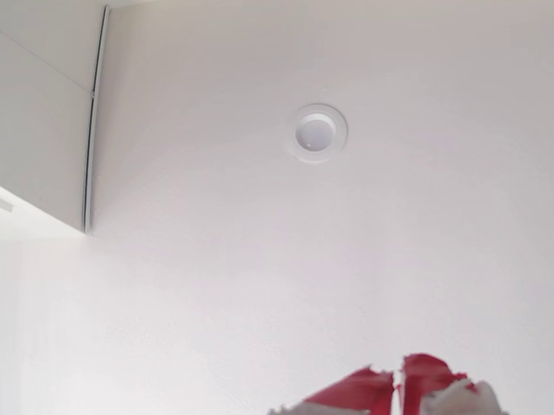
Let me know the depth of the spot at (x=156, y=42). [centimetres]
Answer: Somewhere near 128.3 centimetres.
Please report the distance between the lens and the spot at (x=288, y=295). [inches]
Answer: Maybe 43.9 inches.
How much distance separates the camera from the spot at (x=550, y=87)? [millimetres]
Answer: Somewhere near 1081 millimetres.
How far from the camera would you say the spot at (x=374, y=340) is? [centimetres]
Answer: Somewhere near 106.2 centimetres.
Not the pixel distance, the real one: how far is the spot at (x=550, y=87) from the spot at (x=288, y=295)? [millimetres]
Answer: It's about 568 millimetres.
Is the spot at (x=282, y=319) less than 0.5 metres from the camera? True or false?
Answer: False
